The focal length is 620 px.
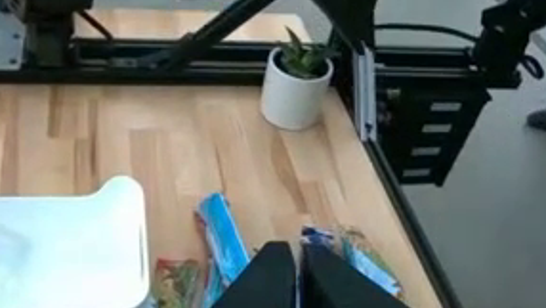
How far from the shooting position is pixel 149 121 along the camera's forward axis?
2.292 feet

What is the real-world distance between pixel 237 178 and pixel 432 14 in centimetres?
231.3

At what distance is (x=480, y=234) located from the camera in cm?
187.3

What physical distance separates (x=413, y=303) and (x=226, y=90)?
34.3 cm

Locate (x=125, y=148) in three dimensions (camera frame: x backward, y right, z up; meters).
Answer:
(-0.659, -0.160, 0.006)

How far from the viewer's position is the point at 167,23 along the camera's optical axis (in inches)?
33.12

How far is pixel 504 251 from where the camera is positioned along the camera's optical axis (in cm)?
183.8

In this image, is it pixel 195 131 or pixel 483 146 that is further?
pixel 483 146

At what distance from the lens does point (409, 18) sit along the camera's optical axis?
2.70 meters

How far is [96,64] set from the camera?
73.1 cm

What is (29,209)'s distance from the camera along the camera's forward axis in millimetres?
515

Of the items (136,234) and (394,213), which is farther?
(394,213)

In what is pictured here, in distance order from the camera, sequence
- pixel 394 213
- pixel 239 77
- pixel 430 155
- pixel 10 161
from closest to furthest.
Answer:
pixel 10 161 → pixel 394 213 → pixel 239 77 → pixel 430 155

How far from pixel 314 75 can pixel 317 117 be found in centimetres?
5.2

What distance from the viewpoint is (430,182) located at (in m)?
0.98

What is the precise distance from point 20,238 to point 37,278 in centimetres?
4.0

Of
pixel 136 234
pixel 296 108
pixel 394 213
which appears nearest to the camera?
pixel 136 234

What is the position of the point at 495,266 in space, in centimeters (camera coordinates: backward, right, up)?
(-179.2, 63.1, -32.2)

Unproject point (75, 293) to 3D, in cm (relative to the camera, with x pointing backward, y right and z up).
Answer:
(-50.8, -16.6, -11.7)

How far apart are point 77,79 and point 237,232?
305mm

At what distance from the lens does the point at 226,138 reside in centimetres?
70.0

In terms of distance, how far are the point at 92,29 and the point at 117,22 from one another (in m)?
0.04

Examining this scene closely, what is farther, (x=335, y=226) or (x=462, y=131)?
(x=462, y=131)
